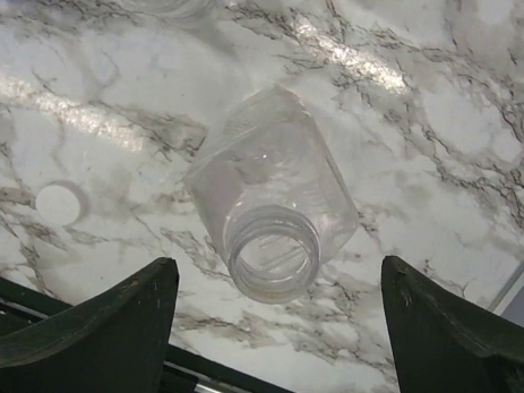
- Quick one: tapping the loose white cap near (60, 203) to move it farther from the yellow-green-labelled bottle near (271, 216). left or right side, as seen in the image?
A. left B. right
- B. right
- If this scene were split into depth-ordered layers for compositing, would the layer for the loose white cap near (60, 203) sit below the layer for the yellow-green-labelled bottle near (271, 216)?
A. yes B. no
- A. yes
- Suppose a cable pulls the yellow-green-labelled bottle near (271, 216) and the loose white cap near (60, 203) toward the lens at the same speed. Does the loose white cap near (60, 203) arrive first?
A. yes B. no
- B. no
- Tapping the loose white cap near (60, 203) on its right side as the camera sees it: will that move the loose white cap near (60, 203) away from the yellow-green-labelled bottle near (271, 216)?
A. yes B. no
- A. yes
